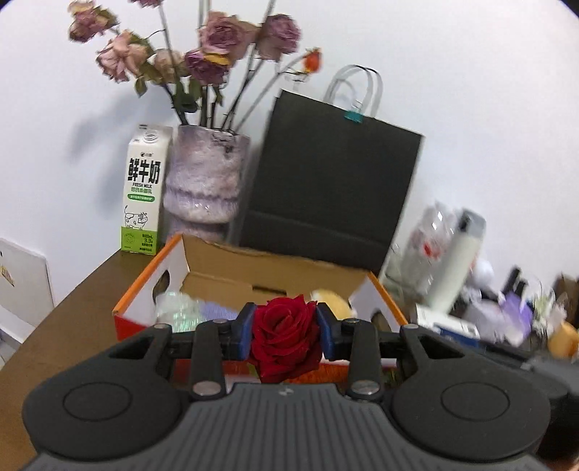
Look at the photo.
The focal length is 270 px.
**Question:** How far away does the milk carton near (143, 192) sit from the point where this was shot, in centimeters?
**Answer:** The camera is 41.1 cm from the milk carton near (143, 192).

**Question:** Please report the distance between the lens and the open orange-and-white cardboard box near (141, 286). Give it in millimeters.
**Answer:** That's 258 mm.

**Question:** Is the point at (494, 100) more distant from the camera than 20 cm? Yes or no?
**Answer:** yes

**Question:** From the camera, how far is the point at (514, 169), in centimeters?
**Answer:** It's 51.6 cm away.

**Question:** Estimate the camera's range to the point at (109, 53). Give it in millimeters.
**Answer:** About 216 mm from the camera.

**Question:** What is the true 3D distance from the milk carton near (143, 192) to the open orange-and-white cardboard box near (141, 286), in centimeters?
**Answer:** Close to 22.2 cm.

